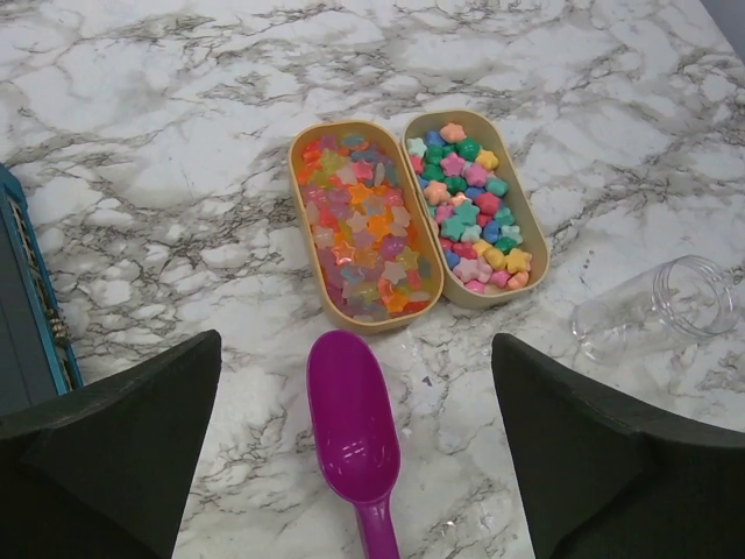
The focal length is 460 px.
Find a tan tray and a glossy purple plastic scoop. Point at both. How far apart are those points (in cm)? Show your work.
Tan tray: at (370, 131), depth ≈ 42.1 cm
Glossy purple plastic scoop: at (357, 451), depth ≈ 34.7 cm
Difference across the image ≈ 26.9 cm
Depth difference = 42.1 − 34.7 = 7.4 cm
Distance = √(difference across the image² + depth difference²) = √(26.9² + 7.4²) = 27.9 cm
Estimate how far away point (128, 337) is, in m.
0.359
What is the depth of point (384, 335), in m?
0.398
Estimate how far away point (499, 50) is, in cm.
54.0
